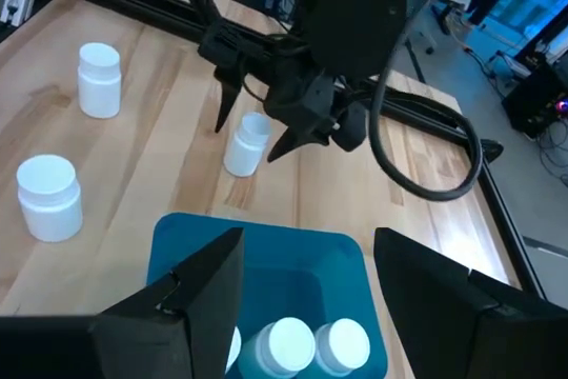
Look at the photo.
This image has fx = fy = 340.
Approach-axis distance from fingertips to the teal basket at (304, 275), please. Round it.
21 cm.
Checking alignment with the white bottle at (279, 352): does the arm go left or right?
Left.
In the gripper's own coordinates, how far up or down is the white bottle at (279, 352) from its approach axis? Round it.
13 cm down.
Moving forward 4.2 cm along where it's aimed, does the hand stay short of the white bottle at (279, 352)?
Yes.
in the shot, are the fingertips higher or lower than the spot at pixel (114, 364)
Higher.
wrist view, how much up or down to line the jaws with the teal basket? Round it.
16 cm down.
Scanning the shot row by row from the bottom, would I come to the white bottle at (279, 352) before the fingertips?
Yes.
